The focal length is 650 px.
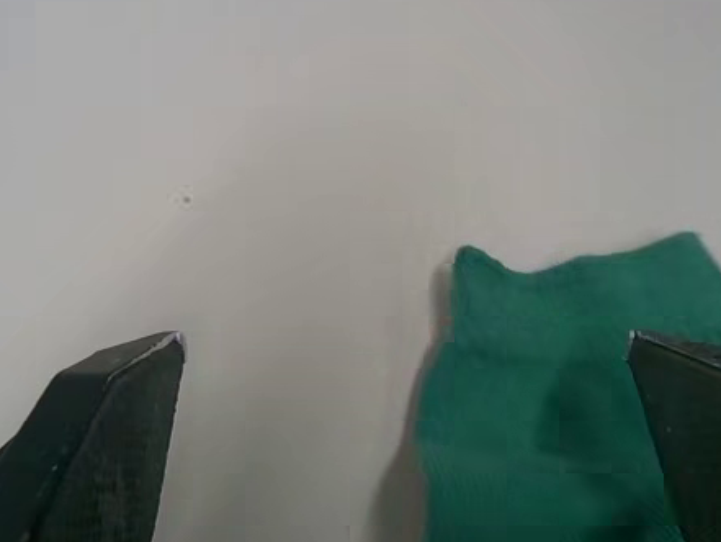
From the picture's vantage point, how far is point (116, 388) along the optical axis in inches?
2.82

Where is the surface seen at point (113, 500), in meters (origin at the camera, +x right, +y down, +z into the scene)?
(-0.027, 0.025, 0.069)

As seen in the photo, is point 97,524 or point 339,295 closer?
point 97,524

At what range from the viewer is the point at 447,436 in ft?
0.37

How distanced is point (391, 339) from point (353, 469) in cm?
2.8

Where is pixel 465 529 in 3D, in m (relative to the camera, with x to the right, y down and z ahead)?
(0.016, 0.040, 0.099)

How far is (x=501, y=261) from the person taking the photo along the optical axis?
0.457ft

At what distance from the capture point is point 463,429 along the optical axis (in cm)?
11.4

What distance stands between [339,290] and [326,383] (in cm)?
2.1

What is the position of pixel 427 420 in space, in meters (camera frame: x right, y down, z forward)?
(0.012, 0.027, 0.116)

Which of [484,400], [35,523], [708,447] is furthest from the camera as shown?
[484,400]

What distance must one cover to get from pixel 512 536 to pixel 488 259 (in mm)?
58

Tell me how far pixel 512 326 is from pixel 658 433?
4.0 centimetres

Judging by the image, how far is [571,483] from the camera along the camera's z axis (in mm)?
101

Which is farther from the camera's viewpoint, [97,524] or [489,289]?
[489,289]

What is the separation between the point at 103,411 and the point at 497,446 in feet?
0.22

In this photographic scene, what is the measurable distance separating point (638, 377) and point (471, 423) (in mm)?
30

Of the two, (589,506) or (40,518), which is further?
(589,506)

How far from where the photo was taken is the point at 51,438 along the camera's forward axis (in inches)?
2.53

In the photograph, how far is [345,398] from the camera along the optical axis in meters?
0.12

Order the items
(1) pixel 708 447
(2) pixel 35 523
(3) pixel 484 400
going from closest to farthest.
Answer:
1. (2) pixel 35 523
2. (1) pixel 708 447
3. (3) pixel 484 400

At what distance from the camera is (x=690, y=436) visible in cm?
8.3

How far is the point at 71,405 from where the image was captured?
0.223ft
